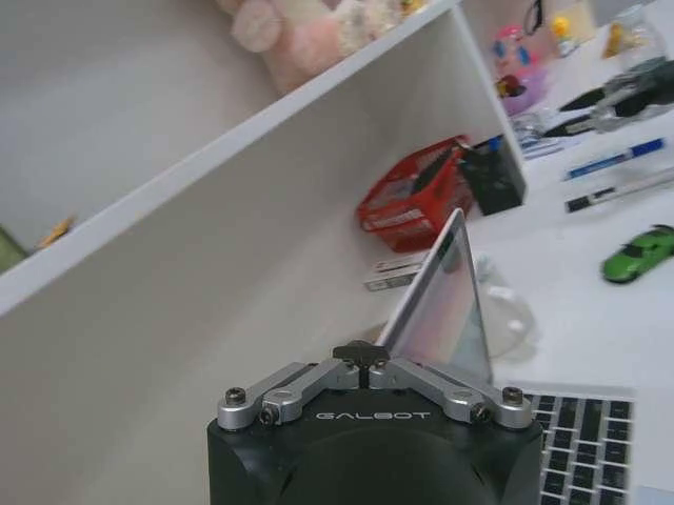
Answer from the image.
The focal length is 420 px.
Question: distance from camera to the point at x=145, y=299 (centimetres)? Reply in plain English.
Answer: That's 51.1 cm.

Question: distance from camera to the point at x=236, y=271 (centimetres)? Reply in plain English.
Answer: Maybe 60.9 cm.

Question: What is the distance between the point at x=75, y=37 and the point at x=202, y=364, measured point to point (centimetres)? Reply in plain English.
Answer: About 44.3 cm, straight-line.

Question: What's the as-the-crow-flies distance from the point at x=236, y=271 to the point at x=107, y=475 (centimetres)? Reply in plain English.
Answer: Estimated: 28.9 cm.

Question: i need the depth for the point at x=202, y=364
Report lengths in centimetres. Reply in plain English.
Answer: It's about 55.1 cm away.

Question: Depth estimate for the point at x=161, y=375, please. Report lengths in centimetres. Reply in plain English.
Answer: Estimated at 51.0 cm.

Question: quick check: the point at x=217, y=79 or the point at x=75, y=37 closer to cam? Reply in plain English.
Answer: The point at x=75, y=37 is nearer.

